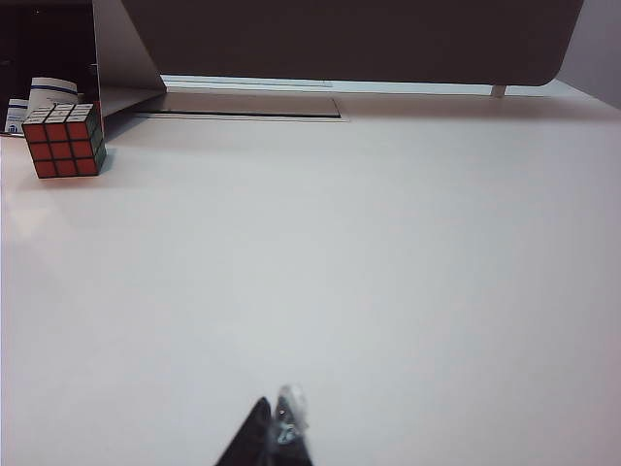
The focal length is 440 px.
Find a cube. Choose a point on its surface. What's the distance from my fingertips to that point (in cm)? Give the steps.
Where the fingertips would meet: at (274, 403), depth ≈ 9.6 cm
Cube: at (63, 135), depth ≈ 43.5 cm
Ahead = object depth - fingertip depth = 43.5 - 9.6 = 33.9 cm
Right of the fingertips ≈ -23.8 cm
Down from the fingertips ≈ -13.1 cm
Straight-line distance = sqrt(ahead^2 + right^2 + down^2) = sqrt(33.9^2 + (-23.8)^2 + (-13.1)^2) = 43.4 cm
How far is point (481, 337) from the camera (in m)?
0.304
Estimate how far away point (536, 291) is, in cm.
34.9
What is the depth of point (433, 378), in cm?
27.3
